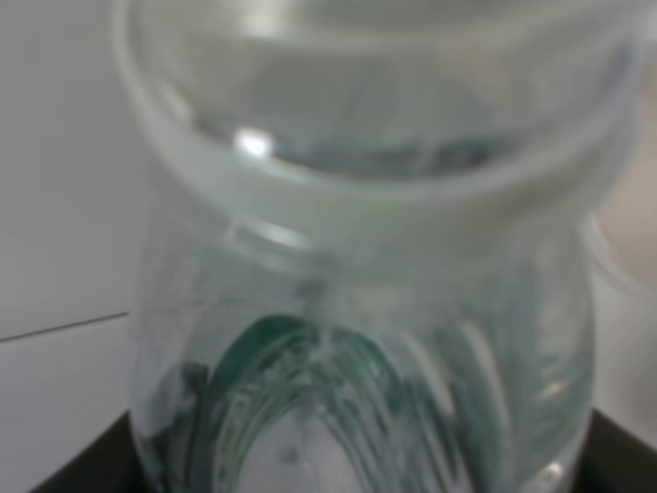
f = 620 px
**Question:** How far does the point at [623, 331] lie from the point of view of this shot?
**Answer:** 29.2 centimetres

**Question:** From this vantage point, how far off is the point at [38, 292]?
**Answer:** 28.0 centimetres

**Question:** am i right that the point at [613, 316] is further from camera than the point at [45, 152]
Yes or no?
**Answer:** yes

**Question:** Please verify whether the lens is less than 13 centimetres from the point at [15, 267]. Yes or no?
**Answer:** no

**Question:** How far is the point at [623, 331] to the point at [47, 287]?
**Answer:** 26.3 centimetres

